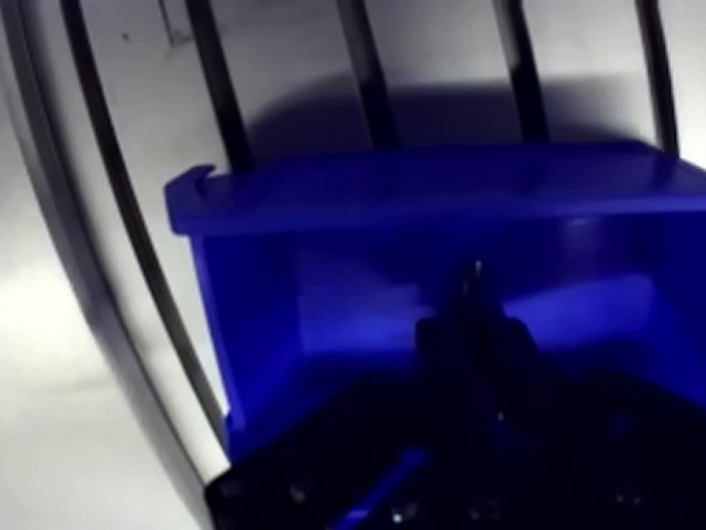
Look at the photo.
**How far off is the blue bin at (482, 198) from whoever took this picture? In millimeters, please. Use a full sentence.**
From where the picture was taken, the blue bin at (482, 198) is about 109 millimeters away.

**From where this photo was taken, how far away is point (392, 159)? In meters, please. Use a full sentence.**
In this image, the depth of point (392, 159) is roughly 0.159 meters.

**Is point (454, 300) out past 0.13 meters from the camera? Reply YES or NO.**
YES

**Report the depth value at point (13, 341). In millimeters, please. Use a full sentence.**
The estimated depth of point (13, 341) from the camera is 210 millimeters.

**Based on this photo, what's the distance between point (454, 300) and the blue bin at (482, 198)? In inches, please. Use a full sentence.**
The straight-line distance between point (454, 300) and the blue bin at (482, 198) is 3.5 inches.

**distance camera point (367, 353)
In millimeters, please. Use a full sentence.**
Measured from the camera, point (367, 353) is 205 millimeters away.

